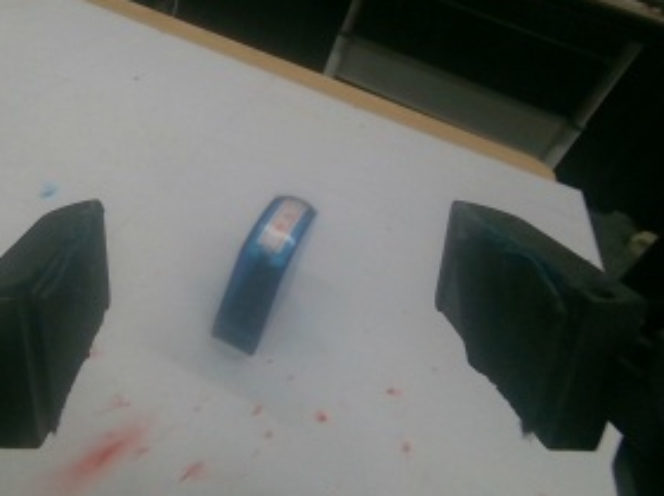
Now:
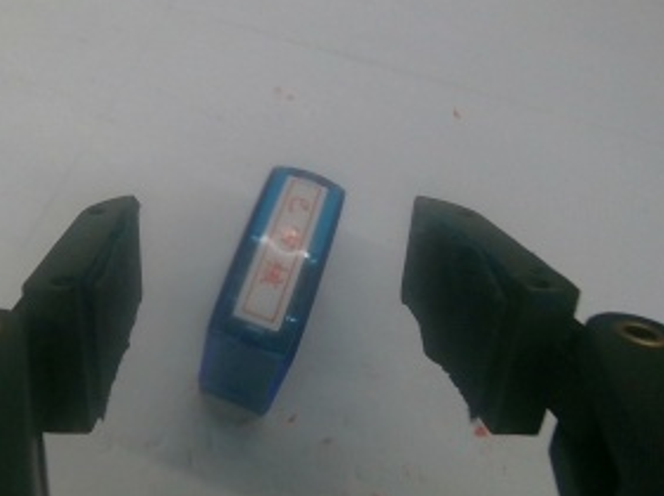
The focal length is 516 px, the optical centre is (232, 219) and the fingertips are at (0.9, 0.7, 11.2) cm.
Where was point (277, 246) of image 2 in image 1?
[272, 230]
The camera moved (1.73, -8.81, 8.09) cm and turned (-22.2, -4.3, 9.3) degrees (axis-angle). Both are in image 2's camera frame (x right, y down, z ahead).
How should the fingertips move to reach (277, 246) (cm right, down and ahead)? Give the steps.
Match in image 1: (272, 230)
Lens distortion: small
Without the rotation = (272, 230) rotated by (22.2, 4.3, -9.3) degrees = (300, 10)
Parallax in y = 10 - 246 = -236 px
Pixels from centre = 10 - 219 = -209 px
Depth = (focal length * move down - pixels from centre * move ahead) / parallax = (516 * (-8.81) - (-209) * 8.09) / (-236) = (-4545.96 - (-1690.81)) / (-236) = -2855.15 / (-236) = 12.1 cm
Right of the camera = (x - centre x) * depth / focal length = (277 - 232) * 12.1 / 516 = 1.1 cm
Down from the camera = (y - centre y) * depth / focal length = (246 - 219) * 12.1 / 516 = 0.6 cm
From the fingertips = (right, down, depth) - fingertips = (1.1, 0.6, 12.1) - (0.9, 0.7, 11.2) = (0.2, -0.1, 0.9) cm
Is that point where the fingertips would close? maybe
